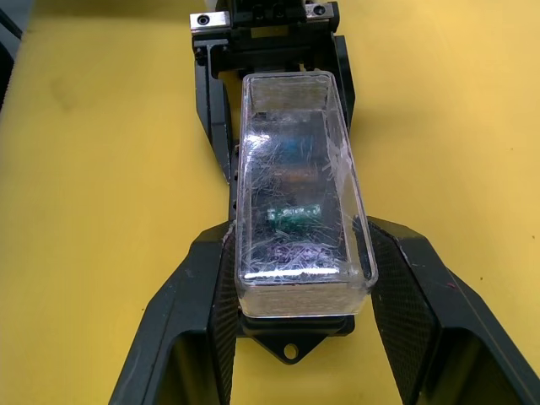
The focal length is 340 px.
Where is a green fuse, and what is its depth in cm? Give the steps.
Location: (288, 218)
Endpoints: (268, 220), (320, 215)
Size in pixels = √((320 − 268)² + (220 − 215)²) = 52 px
True size ≈ 1.5 cm
Distance from the camera = focal length × true size / size in pixels = 340 × 1.5 / 52 = 9.8 cm
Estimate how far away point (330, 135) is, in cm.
11.5
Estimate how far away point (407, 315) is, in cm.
6.9
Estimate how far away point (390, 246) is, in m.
0.079
